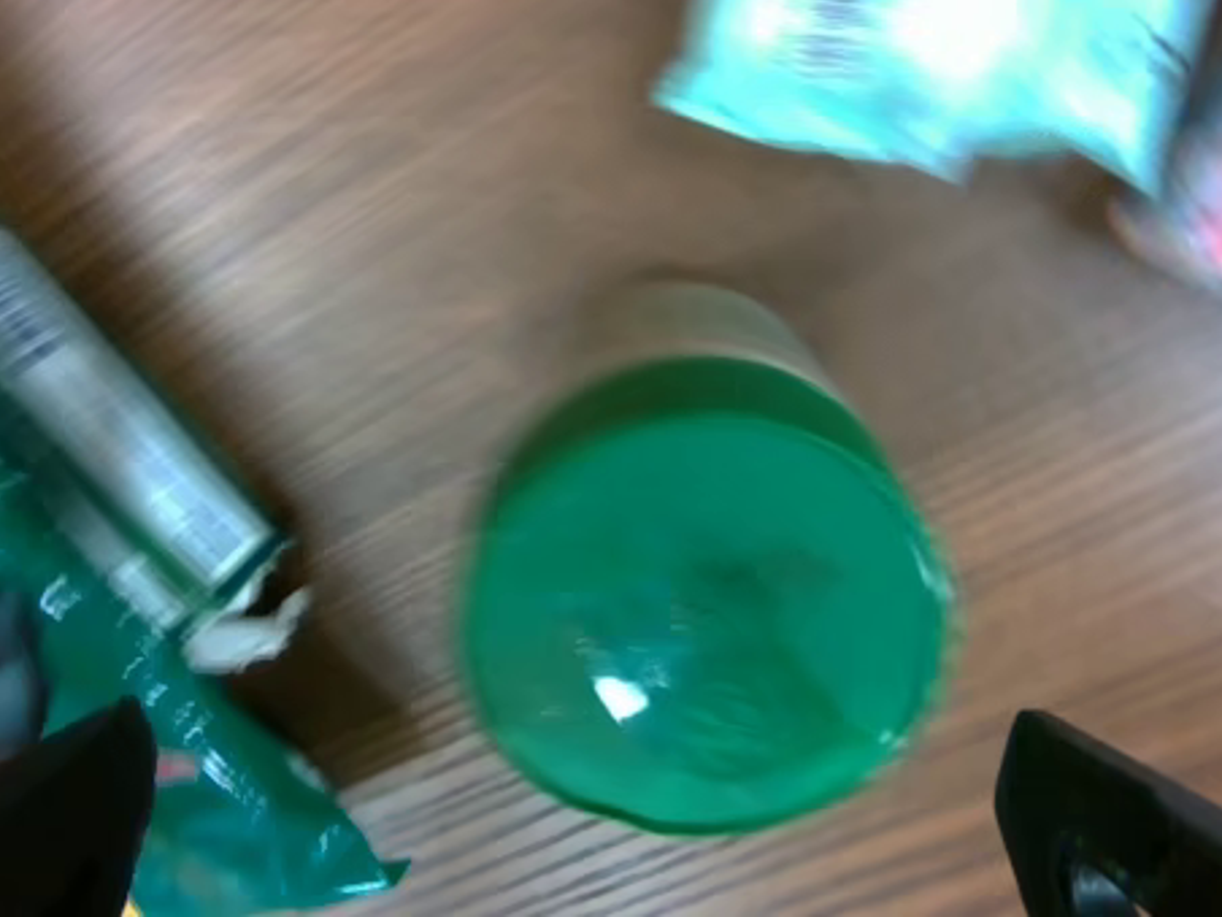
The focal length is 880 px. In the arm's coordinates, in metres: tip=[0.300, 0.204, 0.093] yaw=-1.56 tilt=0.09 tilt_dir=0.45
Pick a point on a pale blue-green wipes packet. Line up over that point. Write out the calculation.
Pale blue-green wipes packet: at (928, 55)
Going straight down, the gripper lands at: (579, 671)
Error right in the image: about 0.053 m
Error up in the image: about 0.073 m
Image right, in the arm's axes = (cos(yaw), sin(yaw)) = (cos(-1.56), sin(-1.56)) = (0.011, -1.000)
Image up, in the arm's axes = (-sin(yaw), cos(yaw)) = (1.000, 0.011)
Move = error right * image right + error up * image up = 0.053 * (0.011, -1.000) + 0.073 * (1.000, 0.011) = (0.074, -0.052) m
Target = tip + move = (0.300, 0.204) + (0.074, -0.052) = (0.374, 0.152) m
Length of the move = sqrt(0.074^2 + (-0.052)^2) = 0.090 m
Already lined up (within 0.02 m)? 0.090 >= 0.02, so no
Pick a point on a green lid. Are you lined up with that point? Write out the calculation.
Green lid: at (706, 607)
Going straight down, the gripper lands at: (579, 671)
Error right in the image: about 0.015 m
Error up in the image: about 0.010 m
Image right, in the arm's axes = (cos(yaw), sin(yaw)) = (cos(-1.56), sin(-1.56)) = (0.011, -1.000)
Image up, in the arm's axes = (-sin(yaw), cos(yaw)) = (1.000, 0.011)
Move = error right * image right + error up * image up = 0.015 * (0.011, -1.000) + 0.010 * (1.000, 0.011) = (0.010, -0.015) m
Target = tip + move = (0.300, 0.204) + (0.010, -0.015) = (0.310, 0.189) m
Length of the move = sqrt(0.010^2 + (-0.015)^2) = 0.018 m
Lined up (within 0.02 m)? 0.018 < 0.02, so yes
